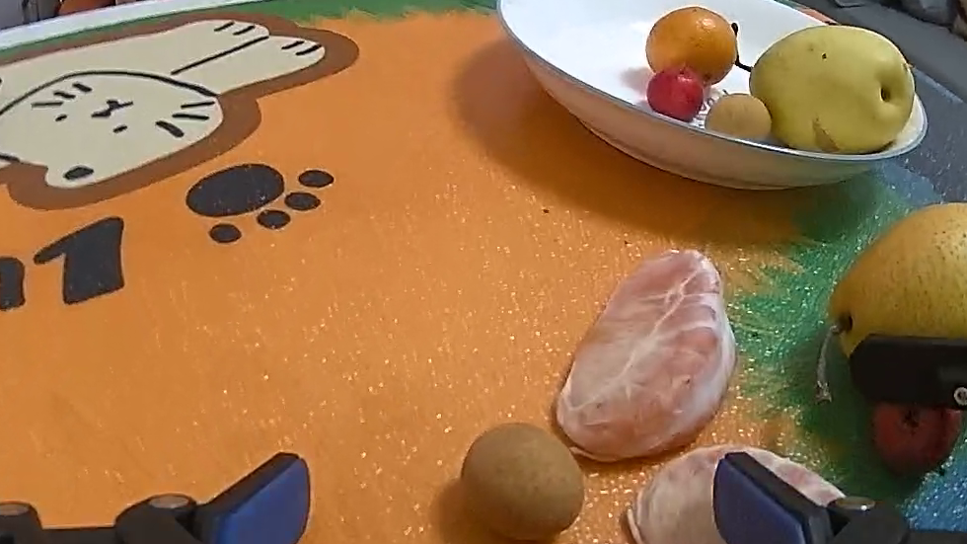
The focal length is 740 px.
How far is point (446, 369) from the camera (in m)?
0.20
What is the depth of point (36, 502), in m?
0.15
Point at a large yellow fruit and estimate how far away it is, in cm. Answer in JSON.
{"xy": [957, 270], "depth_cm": 17.5}
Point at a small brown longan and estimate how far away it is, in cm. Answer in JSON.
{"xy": [519, 475], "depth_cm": 15.0}
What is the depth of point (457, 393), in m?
0.19
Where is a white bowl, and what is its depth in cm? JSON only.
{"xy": [579, 25], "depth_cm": 34.8}
